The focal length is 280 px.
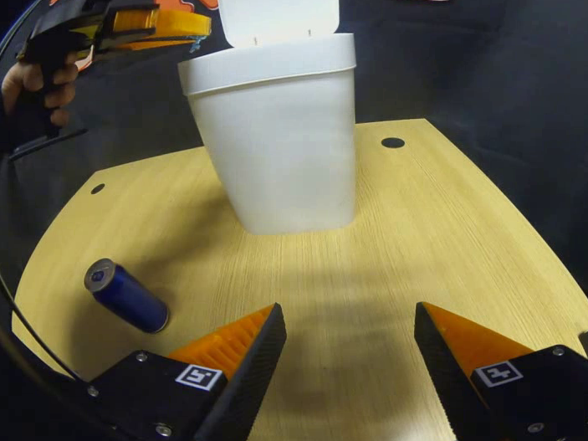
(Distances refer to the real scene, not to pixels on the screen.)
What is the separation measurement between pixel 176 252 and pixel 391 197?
340mm

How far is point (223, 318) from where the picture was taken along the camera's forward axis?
0.286m

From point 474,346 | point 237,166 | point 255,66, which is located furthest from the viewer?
point 237,166

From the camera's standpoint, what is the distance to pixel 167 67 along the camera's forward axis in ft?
1.434

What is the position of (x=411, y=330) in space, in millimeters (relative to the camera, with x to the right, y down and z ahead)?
(113, 130, 234)

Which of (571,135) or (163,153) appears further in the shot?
(163,153)

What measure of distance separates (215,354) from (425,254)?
277 mm

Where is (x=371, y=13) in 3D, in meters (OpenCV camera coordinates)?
(0.123, -0.438, 0.345)

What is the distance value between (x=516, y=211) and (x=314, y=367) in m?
0.377

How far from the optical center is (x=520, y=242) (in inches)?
10.55

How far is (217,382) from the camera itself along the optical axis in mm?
78

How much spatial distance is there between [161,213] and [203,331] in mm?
267

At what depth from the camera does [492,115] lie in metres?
0.461

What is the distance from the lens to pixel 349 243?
0.340m

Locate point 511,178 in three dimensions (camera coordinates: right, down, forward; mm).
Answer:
(542, -108, 505)

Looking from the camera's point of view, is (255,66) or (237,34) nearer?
(255,66)

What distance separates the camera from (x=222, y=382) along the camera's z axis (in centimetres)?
8.1

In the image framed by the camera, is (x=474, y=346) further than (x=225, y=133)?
No

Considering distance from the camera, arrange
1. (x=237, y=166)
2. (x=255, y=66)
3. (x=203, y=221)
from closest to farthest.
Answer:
(x=255, y=66)
(x=237, y=166)
(x=203, y=221)

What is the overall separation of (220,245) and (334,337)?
0.694ft

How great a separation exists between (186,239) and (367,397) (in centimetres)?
33.6

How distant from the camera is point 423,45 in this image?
1.287 ft

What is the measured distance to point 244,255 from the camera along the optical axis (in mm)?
355
